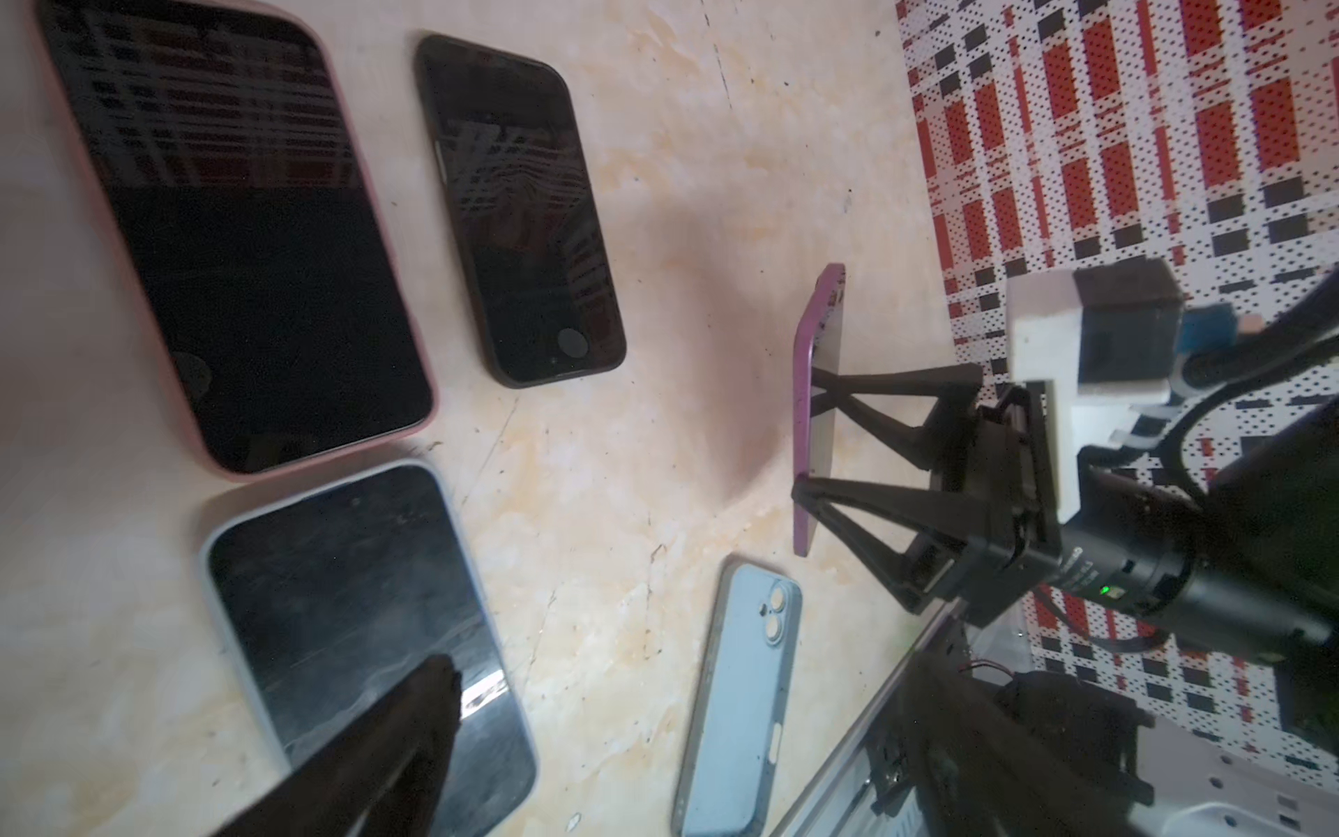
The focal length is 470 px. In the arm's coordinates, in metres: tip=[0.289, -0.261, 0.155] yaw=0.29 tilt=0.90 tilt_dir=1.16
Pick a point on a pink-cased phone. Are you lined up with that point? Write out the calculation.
Pink-cased phone: at (238, 238)
Where the gripper would land, going straight down: (470, 593)
Gap right in the image ≈ -0.084 m
Gap up in the image ≈ 0.117 m
Image right, in the arm's axes = (cos(yaw), sin(yaw)) = (cos(0.29), sin(0.29)) = (0.958, 0.286)
Image up, in the arm's axes = (-sin(yaw), cos(yaw)) = (-0.286, 0.958)
Move = gap right × image right + gap up × image up = -0.084 × (0.958, 0.286) + 0.117 × (-0.286, 0.958) = (-0.114, 0.088) m
New position = tip + move = (0.289, -0.261) + (-0.114, 0.088) = (0.175, -0.173) m
Distance to move = √((-0.114)² + 0.088²) = 0.144 m
Lined up (within 0.02 m)? 0.144 ≥ 0.02, so no
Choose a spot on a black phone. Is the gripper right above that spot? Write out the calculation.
Black phone: at (521, 217)
Where the gripper would land, going straight down: (470, 593)
Gap right in the image ≈ 0.010 m
Gap up in the image ≈ 0.159 m
Image right, in the arm's axes = (cos(yaw), sin(yaw)) = (cos(0.29), sin(0.29)) = (0.958, 0.286)
Image up, in the arm's axes = (-sin(yaw), cos(yaw)) = (-0.286, 0.958)
Move = gap right × image right + gap up × image up = 0.010 × (0.958, 0.286) + 0.159 × (-0.286, 0.958) = (-0.036, 0.155) m
New position = tip + move = (0.289, -0.261) + (-0.036, 0.155) = (0.253, -0.106) m
Distance to move = √((-0.036)² + 0.155²) = 0.159 m
Lined up (within 0.02 m)? 0.159 ≥ 0.02, so no
